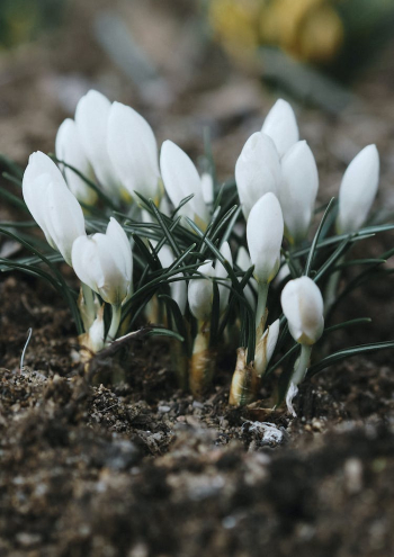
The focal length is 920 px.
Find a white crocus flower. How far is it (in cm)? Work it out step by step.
Location: (302, 325)
Opposite edges: (294, 415), (305, 277)
Apparent span = sqrt((305 - 294)**2 + (415 - 277)**2) = 138 px
Physical span ~ 4.8 cm
Depth = focal length * physical span / apparent span = 920 * 4.8 / 138 = 32.0 cm
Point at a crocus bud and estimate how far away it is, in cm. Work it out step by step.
Location: (52, 204)
Opposite edges: (33, 153), (71, 263)
Apparent span = sqrt((71 - 33)**2 + (263 - 153)**2) = 116 px
Physical span ~ 4.2 cm
Depth = focal length * physical span / apparent span = 920 * 4.2 / 116 = 33.3 cm
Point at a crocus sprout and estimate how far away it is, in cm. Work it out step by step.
Location: (204, 317)
Opposite edges: (196, 394), (224, 242)
Apparent span = sqrt((224 - 196)**2 + (394 - 242)**2) = 155 px
Physical span ~ 5.9 cm
Depth = focal length * physical span / apparent span = 920 * 5.9 / 155 = 35.0 cm
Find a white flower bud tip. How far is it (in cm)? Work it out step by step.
Location: (266, 237)
Opposite edges: (263, 283), (267, 194)
Apparent span = sqrt((267 - 263)**2 + (283 - 194)**2) = 89 px
Physical span ~ 3.2 cm
Depth = focal length * physical span / apparent span = 920 * 3.2 / 89 = 33.1 cm
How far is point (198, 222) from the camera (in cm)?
36.2
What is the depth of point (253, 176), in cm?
33.6
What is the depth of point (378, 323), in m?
0.446
